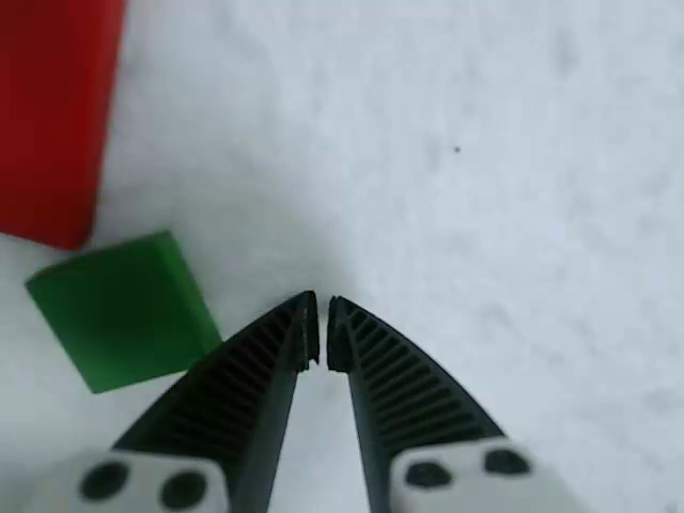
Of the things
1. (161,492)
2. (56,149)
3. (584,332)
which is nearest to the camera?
(161,492)

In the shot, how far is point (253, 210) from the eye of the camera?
116 mm

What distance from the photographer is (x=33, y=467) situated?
146mm

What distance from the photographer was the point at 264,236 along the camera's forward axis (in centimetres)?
11.8

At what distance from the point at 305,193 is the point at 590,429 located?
0.344 ft

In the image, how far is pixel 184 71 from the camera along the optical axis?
4.15 inches

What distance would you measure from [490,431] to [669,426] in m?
0.087

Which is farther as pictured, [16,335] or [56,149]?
[16,335]

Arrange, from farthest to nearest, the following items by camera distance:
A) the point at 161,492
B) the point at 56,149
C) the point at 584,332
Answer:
the point at 584,332 > the point at 56,149 > the point at 161,492

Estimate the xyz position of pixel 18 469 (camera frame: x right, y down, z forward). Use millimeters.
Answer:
(-103, 65, 147)

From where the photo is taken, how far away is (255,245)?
119 mm

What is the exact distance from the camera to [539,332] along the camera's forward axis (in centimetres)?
12.7

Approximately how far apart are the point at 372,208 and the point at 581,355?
70 millimetres

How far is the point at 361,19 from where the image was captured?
0.101m

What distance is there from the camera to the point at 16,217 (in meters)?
0.109

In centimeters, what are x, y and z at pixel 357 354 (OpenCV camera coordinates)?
(0.1, 2.1, 10.4)

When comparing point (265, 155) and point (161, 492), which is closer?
point (161, 492)

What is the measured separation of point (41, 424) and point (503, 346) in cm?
13.4

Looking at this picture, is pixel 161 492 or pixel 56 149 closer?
pixel 161 492

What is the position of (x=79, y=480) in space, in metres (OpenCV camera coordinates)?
(-0.040, 0.033, 0.070)

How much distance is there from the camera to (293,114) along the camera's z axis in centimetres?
10.8

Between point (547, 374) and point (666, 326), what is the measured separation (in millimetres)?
33

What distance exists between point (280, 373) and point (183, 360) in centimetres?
3.2
